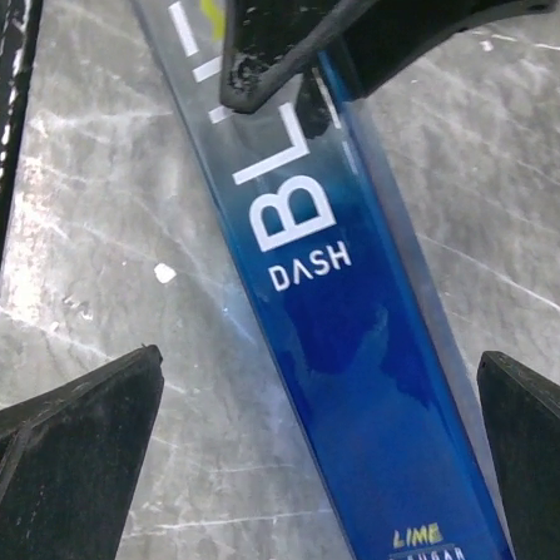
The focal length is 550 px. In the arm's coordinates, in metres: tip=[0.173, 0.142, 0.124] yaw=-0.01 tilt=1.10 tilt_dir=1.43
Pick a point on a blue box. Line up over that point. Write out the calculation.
Blue box: pixel (360, 338)
Going straight down, the gripper lands at: (290, 378)
Offset right in the image: about 0.021 m
Offset up in the image: about 0.012 m
Image right, in the arm's axes = (cos(yaw), sin(yaw)) = (cos(-0.01), sin(-0.01)) = (1.000, -0.010)
Image up, in the arm's axes = (-sin(yaw), cos(yaw)) = (0.010, 1.000)
Move = offset right * image right + offset up * image up = 0.021 * (1.000, -0.010) + 0.012 * (0.010, 1.000) = (0.021, 0.012) m
Goal = tip + move = (0.173, 0.142) + (0.021, 0.012) = (0.194, 0.154) m
Length of the move = sqrt(0.021^2 + 0.012^2) = 0.024 m
Lined up before the move (within 0.02 m)? 0.024 >= 0.02, so no
